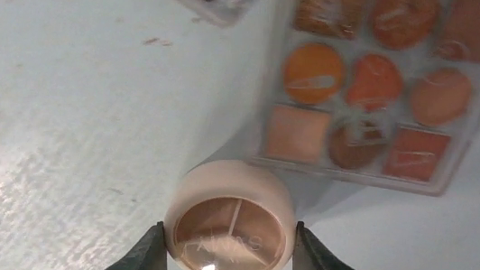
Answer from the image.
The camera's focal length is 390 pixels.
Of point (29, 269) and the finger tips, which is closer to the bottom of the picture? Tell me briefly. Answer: Point (29, 269) is nearer the bottom of the picture than the finger tips.
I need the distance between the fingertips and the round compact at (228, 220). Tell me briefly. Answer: approx 16 millimetres
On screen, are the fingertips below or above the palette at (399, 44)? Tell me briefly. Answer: In the picture, the fingertips are below the palette at (399, 44).
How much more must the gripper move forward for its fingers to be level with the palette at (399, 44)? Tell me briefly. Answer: Roughly 24 millimetres ahead of the tips.
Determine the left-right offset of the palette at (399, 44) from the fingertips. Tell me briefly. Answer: Around 50 millimetres right.
